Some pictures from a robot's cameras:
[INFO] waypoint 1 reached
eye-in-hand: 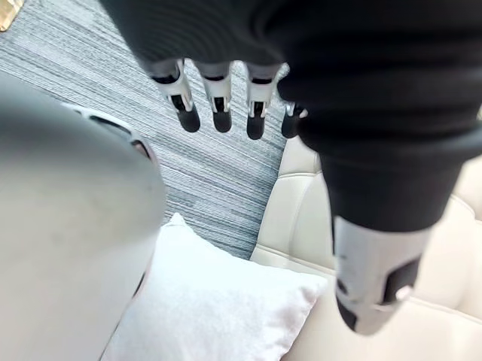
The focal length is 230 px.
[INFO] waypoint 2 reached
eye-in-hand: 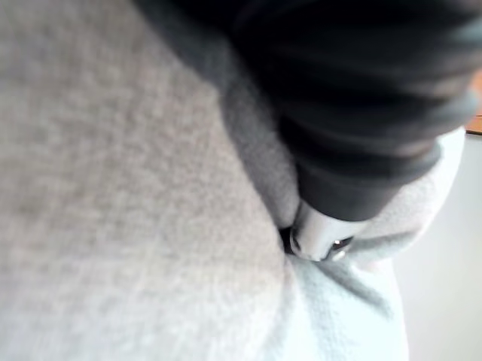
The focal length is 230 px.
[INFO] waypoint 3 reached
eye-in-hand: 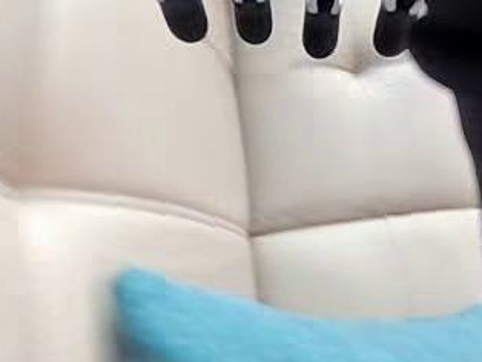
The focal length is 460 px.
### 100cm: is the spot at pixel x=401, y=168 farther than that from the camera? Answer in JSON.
{"estimate": false}

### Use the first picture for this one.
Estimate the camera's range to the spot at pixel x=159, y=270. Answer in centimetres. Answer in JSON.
{"estimate_cm": 43.5}

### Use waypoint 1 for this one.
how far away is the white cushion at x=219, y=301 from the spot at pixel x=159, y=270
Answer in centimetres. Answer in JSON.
{"estimate_cm": 16.2}

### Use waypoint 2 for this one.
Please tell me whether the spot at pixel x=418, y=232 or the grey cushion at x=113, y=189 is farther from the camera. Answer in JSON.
{"estimate": "spot at pixel x=418, y=232"}

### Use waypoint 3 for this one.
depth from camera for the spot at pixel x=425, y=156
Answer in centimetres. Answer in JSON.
{"estimate_cm": 53.5}

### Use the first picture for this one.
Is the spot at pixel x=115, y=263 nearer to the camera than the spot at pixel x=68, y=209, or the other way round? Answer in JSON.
{"estimate": "spot at pixel x=68, y=209"}

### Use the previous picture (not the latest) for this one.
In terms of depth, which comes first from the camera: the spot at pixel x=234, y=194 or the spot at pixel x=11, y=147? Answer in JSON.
{"estimate": "spot at pixel x=11, y=147"}

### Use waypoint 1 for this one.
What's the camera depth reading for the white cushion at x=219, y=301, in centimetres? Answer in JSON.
{"estimate_cm": 33.5}

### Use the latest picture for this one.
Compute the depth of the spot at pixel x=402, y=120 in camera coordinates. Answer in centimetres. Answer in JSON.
{"estimate_cm": 54.9}

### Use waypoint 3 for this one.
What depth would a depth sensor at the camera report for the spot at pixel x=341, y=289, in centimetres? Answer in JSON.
{"estimate_cm": 50.9}

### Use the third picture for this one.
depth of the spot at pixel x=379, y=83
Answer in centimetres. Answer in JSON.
{"estimate_cm": 56.3}

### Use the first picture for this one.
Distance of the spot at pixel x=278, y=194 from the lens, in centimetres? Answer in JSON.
{"estimate_cm": 59.0}

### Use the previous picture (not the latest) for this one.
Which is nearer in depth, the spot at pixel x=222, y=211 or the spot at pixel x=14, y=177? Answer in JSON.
{"estimate": "spot at pixel x=14, y=177"}

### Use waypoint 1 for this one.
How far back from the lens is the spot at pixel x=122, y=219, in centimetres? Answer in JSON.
{"estimate_cm": 13.8}

